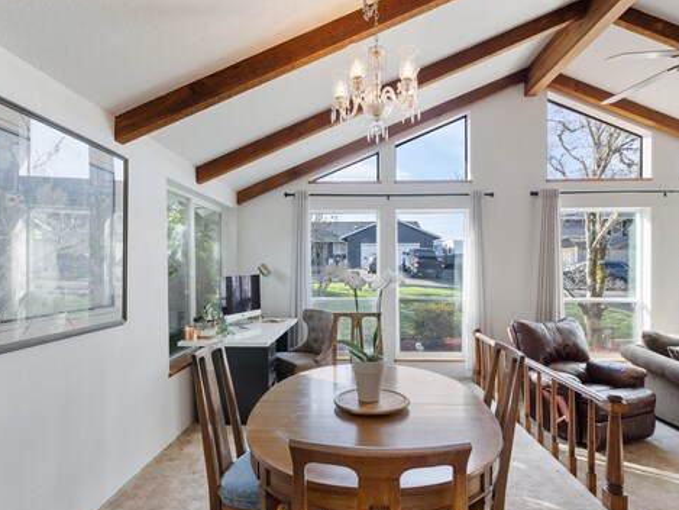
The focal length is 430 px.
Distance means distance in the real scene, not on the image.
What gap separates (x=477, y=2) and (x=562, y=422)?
332 centimetres

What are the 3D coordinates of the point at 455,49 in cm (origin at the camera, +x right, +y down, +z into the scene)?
(101, -179, 388)

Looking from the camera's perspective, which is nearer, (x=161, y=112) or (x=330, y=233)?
(x=161, y=112)

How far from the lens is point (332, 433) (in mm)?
1535

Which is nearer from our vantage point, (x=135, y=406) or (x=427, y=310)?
(x=135, y=406)

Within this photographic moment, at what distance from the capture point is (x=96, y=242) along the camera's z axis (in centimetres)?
233

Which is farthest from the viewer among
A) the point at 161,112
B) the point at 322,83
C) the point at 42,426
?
the point at 322,83

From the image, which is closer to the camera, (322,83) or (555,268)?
(322,83)

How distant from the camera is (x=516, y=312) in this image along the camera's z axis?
518 centimetres

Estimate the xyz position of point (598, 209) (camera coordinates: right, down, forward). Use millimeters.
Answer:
(3094, -536, 5237)

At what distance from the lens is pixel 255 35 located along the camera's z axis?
245cm

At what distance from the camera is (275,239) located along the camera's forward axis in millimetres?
5296

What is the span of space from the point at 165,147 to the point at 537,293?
4.25 m

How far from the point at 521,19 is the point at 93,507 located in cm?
471

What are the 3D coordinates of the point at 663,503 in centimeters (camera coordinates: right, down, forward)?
(198, 152, 261)

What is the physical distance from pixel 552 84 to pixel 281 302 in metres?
4.15

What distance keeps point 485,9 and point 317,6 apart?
62.7 inches

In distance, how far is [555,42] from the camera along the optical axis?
14.8ft

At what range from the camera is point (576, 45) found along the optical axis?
13.3ft

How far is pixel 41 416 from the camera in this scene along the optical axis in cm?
190

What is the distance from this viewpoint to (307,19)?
2538 mm

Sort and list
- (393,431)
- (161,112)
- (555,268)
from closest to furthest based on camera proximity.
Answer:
(393,431) → (161,112) → (555,268)

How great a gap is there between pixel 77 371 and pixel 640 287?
19.1 ft
